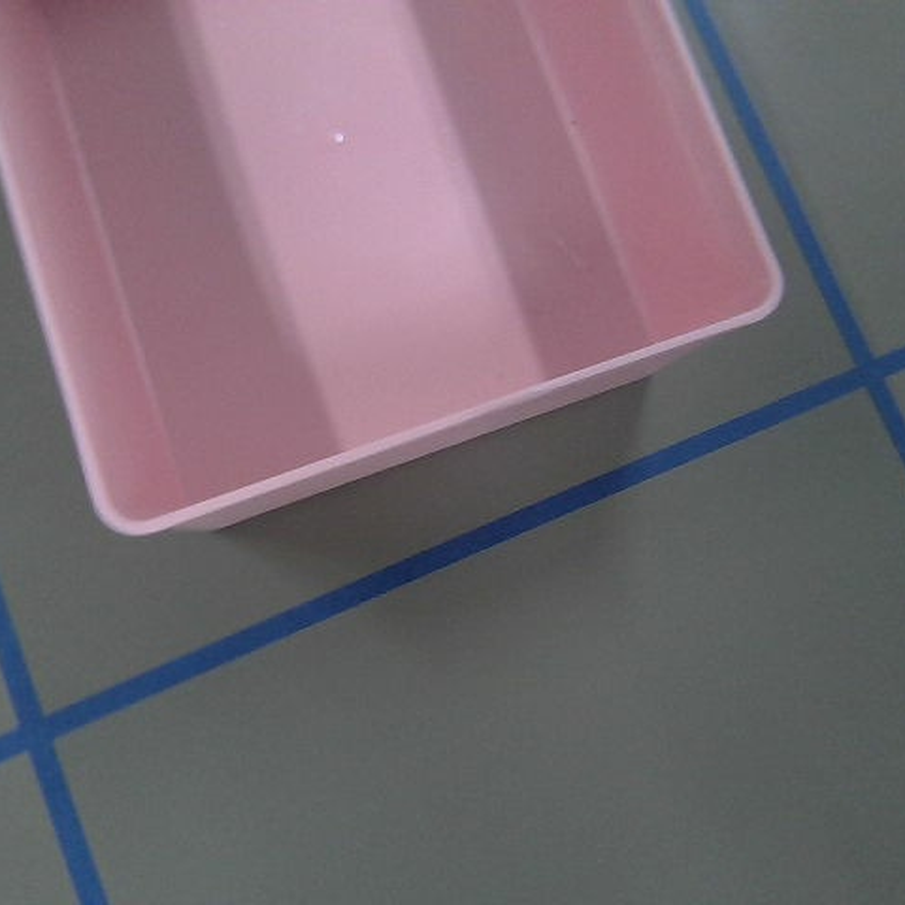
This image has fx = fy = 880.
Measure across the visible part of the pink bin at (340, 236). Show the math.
Actual size ≈ 24.1 cm
Edge pixels: (31, 279), (700, 88)
Apparent size = √((700 - 31)² + (279 - 88)²) = 696 px
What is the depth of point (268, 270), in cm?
38.7
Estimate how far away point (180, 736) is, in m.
0.354
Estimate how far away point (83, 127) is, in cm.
38.9
